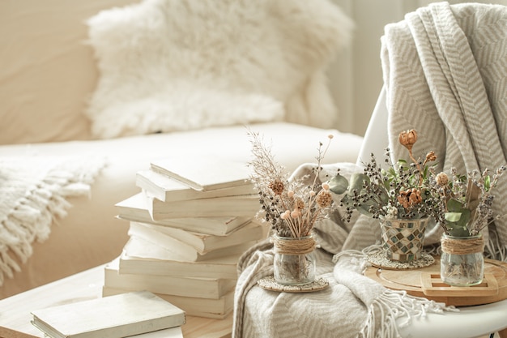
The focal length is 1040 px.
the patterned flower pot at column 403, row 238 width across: 0.07m
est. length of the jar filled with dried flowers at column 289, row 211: 0.25m
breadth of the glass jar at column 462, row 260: 0.07m
